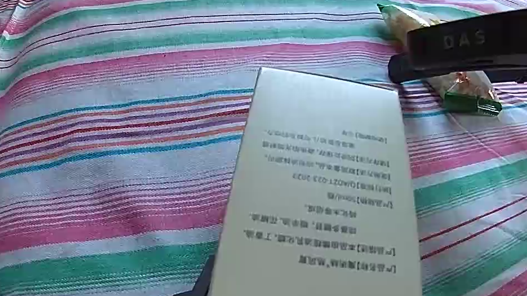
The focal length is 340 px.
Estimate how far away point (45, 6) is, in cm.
18.3
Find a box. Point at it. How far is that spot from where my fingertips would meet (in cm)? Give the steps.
Where the fingertips would meet: pixel (300, 263), depth: about 13.1 cm
Box: pixel (314, 295), depth: about 7.9 cm
Ahead = object depth - fingertip depth = 7.9 - 13.1 = -5.2 cm
Right of the fingertips: about 0.3 cm
Down from the fingertips: about -0.5 cm
Straight-line distance = sqrt(ahead^2 + right^2 + down^2) = sqrt((-5.2)^2 + 0.3^2 + (-0.5)^2) = 5.2 cm
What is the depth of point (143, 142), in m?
0.141
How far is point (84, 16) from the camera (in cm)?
18.1
